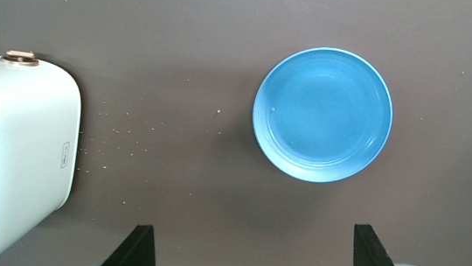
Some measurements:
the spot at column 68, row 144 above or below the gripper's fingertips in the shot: above
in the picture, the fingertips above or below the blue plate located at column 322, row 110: below
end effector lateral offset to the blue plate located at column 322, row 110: right: 7.8cm
